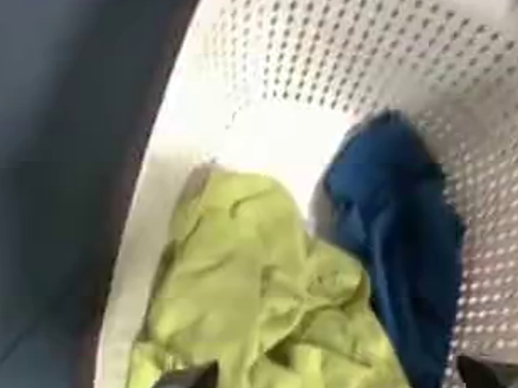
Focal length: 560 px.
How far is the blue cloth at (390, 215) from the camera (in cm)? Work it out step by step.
Actual size ≈ 25.4 cm
Edge pixels: (356, 129), (448, 358)
Size in the image = √((448 - 356)² + (358 - 129)²) = 247 px
Depth = focal length · actual size / size in the image = 560 · 25.4 / 247 = 57.6 cm
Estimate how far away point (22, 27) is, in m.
0.593
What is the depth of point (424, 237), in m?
0.555
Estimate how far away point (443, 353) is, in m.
0.498
